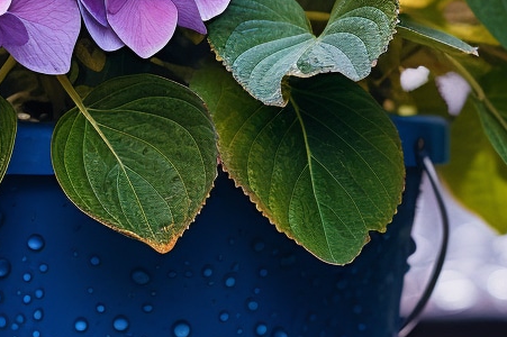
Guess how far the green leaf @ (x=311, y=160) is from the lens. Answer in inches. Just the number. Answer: 28.3
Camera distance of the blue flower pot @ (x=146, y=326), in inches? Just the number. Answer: 29.1
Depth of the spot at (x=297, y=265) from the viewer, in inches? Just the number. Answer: 29.6
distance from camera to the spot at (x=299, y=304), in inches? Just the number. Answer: 29.6
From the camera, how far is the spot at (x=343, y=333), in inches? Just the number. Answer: 30.3
